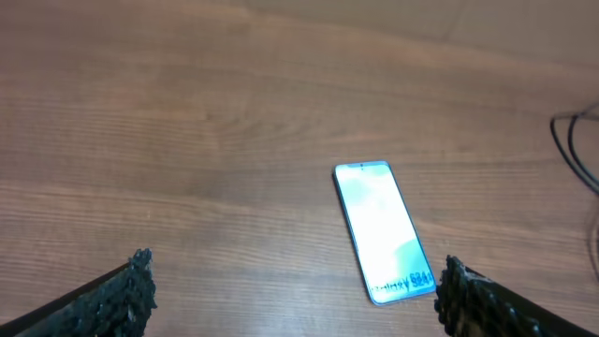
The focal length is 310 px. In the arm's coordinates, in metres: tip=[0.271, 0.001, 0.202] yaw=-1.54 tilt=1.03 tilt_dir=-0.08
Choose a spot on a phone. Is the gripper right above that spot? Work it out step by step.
Phone: at (389, 251)
Where the gripper would land: (256, 330)
Gap right in the picture: about 0.135 m
Gap up in the picture: about 0.077 m
Picture right, in the arm's axes = (cos(yaw), sin(yaw)) = (cos(-1.54), sin(-1.54)) = (0.031, -1.000)
Picture up, in the arm's axes = (-sin(yaw), cos(yaw)) = (1.000, 0.031)
Move = gap right * picture right + gap up * picture up = 0.135 * (0.031, -1.000) + 0.077 * (1.000, 0.031) = (0.081, -0.133) m
New position = tip + move = (0.271, 0.001) + (0.081, -0.133) = (0.352, -0.132) m
Length of the move = sqrt(0.081^2 + (-0.133)^2) = 0.156 m
Lined up (within 0.02 m)? 0.156 >= 0.02, so no
